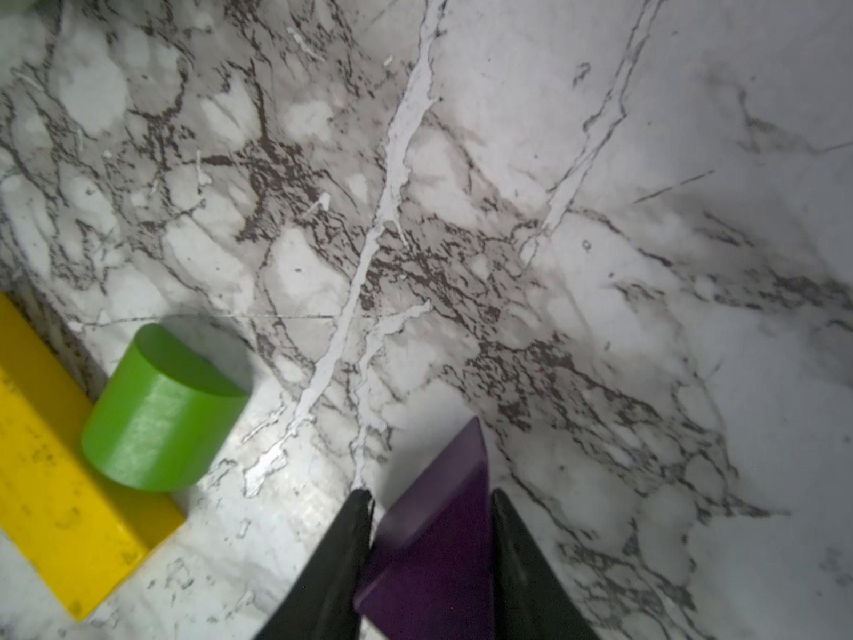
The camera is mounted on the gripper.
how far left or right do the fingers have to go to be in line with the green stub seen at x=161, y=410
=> Left 7 cm.
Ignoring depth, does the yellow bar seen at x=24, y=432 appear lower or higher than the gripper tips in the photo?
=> Higher.
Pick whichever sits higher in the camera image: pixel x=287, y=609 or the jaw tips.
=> The jaw tips.
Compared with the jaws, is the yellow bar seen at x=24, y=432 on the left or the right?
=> Left.
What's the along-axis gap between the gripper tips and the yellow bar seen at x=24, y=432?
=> Roughly 1 cm.
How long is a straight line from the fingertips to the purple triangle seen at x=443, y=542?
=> Roughly 2 cm.
